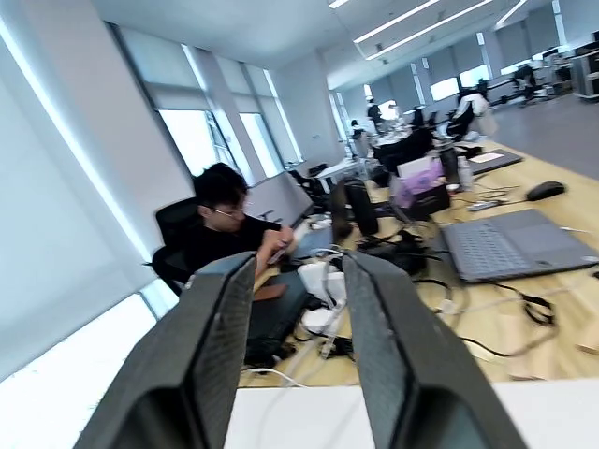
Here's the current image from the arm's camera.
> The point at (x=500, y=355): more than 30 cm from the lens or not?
yes
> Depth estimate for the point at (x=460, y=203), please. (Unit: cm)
106.5
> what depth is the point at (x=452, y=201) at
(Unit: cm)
111.3
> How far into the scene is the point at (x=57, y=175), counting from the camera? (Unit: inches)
60.0
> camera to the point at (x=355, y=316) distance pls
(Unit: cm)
8.6
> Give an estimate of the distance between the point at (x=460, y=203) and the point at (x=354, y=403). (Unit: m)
0.904
